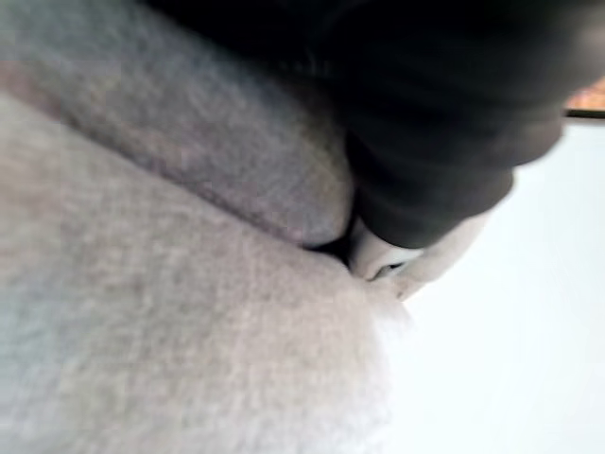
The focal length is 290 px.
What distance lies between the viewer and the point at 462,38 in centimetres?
4.7

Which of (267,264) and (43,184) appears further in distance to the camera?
(267,264)

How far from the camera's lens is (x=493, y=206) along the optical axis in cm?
7.8

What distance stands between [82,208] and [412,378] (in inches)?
3.86

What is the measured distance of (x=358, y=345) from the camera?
8.1cm

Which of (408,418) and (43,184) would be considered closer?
(43,184)

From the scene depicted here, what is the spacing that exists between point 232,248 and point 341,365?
4.2 cm

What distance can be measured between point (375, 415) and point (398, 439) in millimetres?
13

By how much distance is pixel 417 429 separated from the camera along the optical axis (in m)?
0.09

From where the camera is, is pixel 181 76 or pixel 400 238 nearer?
pixel 181 76

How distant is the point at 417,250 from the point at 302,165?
1.61 inches

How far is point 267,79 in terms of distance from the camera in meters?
0.06

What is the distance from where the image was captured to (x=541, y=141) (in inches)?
2.45

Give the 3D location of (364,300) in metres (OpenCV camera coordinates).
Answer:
(0.016, 0.020, 0.088)

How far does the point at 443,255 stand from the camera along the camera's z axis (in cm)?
10.7

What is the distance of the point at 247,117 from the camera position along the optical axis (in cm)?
6.5

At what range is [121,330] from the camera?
54 millimetres

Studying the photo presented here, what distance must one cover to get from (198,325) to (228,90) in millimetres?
50

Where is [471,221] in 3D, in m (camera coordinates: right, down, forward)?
(0.051, -0.004, 0.093)

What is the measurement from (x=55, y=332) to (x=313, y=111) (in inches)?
2.66

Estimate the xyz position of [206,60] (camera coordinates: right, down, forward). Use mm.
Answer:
(-22, -36, 60)
